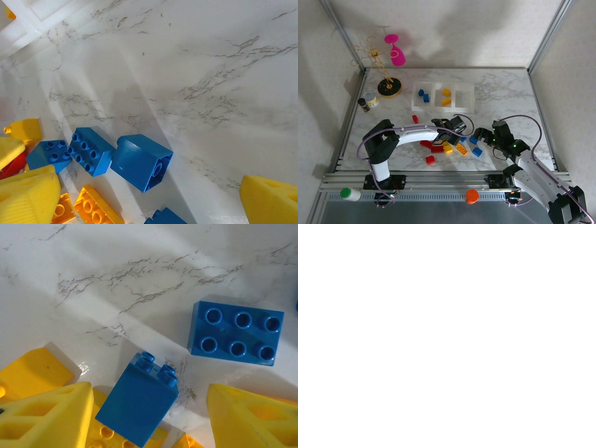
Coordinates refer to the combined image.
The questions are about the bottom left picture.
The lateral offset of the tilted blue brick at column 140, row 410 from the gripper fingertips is 0.5 cm to the left.
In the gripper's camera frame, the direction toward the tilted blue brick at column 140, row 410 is down.
